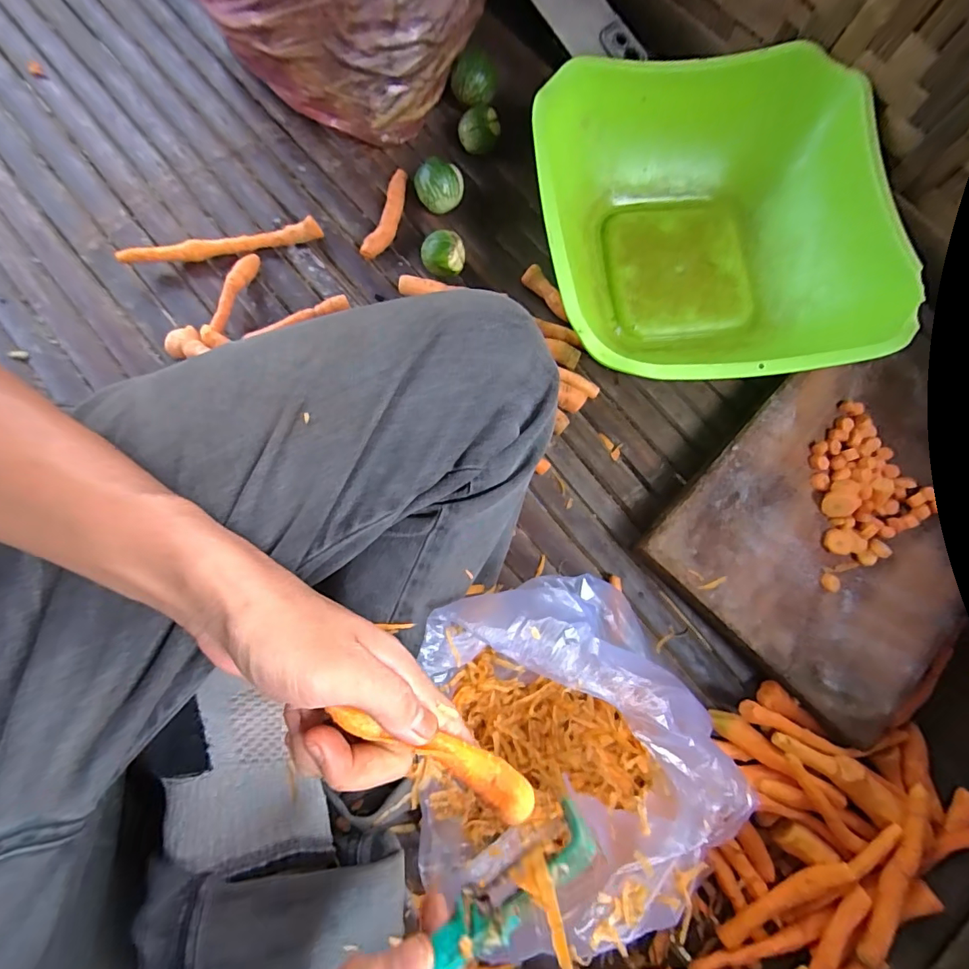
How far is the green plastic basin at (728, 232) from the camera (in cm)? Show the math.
Endpoints: (545, 234), (909, 237)
Physical size: about 31.9 cm
Size in pixels = sqrt((909 - 545)^2 + (237 - 234)^2) = 364 px
Focal length: about 480 px
Distance = focal length * physical size / size in pixels = 480 * 31.9 / 364 = 42.1 cm
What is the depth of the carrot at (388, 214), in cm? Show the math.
Endpoints: (406, 172), (367, 259)
Physical size: about 9.0 cm
Size in pixels = sqrt((406 - 367)^2 + (259 - 172)^2) = 95 px
Distance = focal length * physical size / size in pixels = 480 * 9.0 / 95 = 45.5 cm
